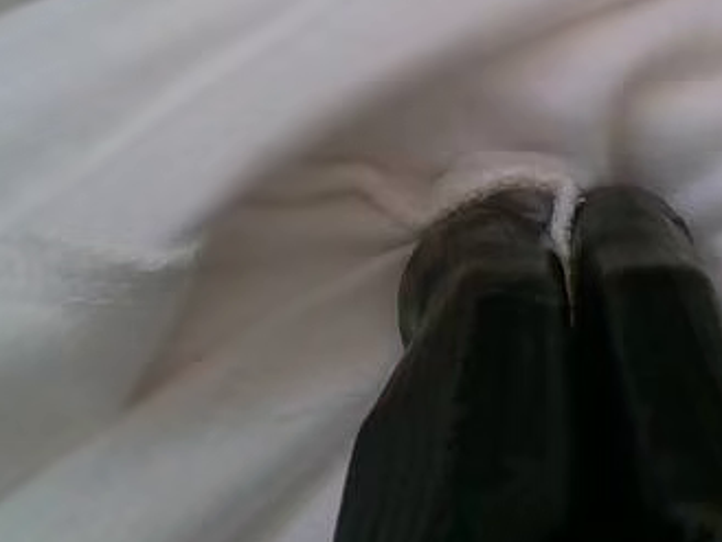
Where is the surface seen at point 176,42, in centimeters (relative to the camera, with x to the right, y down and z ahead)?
(-1.8, -2.2, 8.8)

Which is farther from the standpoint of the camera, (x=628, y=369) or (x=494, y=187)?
(x=494, y=187)

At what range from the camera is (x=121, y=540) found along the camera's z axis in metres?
0.082

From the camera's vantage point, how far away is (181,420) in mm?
87

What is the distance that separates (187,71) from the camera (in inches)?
3.40

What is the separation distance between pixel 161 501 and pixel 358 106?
0.040 m

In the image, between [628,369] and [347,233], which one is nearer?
[628,369]

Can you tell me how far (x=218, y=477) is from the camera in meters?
0.085

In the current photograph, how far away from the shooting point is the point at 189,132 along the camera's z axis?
83 millimetres

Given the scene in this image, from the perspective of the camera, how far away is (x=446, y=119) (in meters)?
0.092

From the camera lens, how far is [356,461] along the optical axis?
0.068 meters

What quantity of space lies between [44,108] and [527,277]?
47 millimetres

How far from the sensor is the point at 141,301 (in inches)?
3.19

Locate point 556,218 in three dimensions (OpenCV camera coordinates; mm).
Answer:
(19, -5, 85)

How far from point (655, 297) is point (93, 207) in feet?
0.160

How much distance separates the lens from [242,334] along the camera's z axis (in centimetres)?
9.3

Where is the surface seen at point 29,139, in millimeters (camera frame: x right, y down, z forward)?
(-30, -12, 85)
